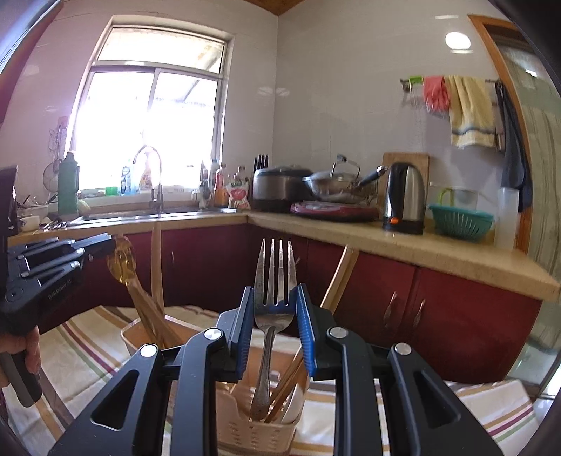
**Question:** i need the depth for pixel (174, 221)
Round it.
**Answer:** Its depth is about 73 cm.

**Question:** How far off is pixel (200, 231) from whoever took this picture? Round it.
**Answer:** It's about 82 cm away.

**Question:** Could you estimate how far pixel (339, 211) is from the camera? Round it.
**Answer:** Roughly 75 cm from the viewpoint.

**Question:** Depth of pixel (157, 209) from the viewer? Round it.
**Answer:** About 107 cm from the camera.

**Question:** What is the distance between the camera and pixel (313, 72)? Round it.
**Answer:** I'd estimate 120 cm.

**Question:** Give me the range from the camera to pixel (240, 60). Round it.
**Answer:** Looks like 129 cm.

**Question:** Could you estimate how far pixel (410, 286) is from the camera? Round it.
**Answer:** 43 cm from the camera.

**Question:** I need the actual distance from pixel (157, 209) to pixel (313, 72), not the on-screen one. Round it.
**Answer:** It's about 143 cm.

